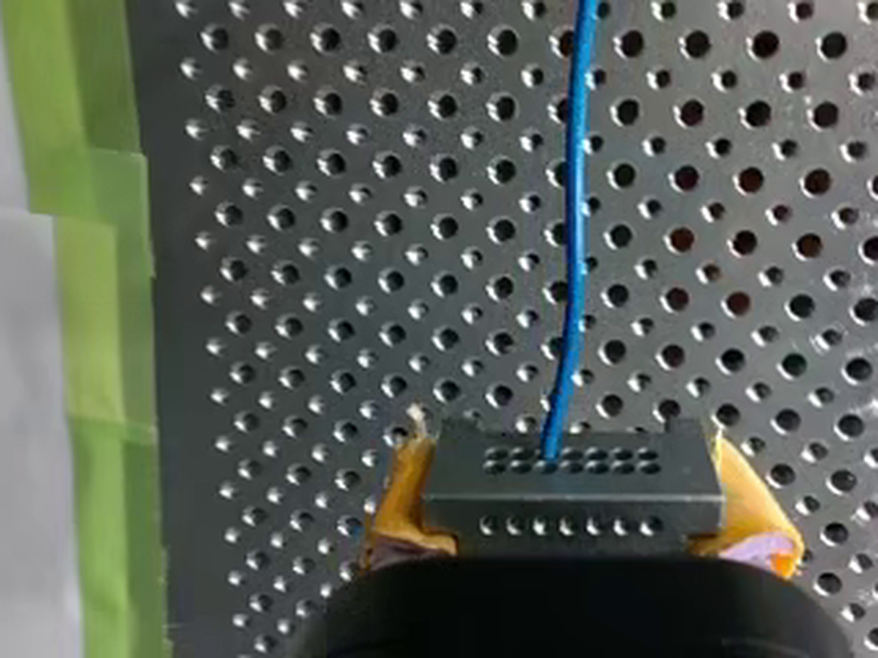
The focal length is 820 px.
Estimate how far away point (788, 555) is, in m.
0.116
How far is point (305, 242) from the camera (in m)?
0.295
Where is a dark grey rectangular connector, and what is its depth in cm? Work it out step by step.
Location: (624, 500)
Endpoints: (426, 488), (720, 488)
Size in the image = 720 - 426 = 294 px
Actual size ≈ 4.0 cm
Distance from the camera = focal length · actual size / size in the image = 820 · 4.0 / 294 = 11.2 cm
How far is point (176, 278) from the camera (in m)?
0.308
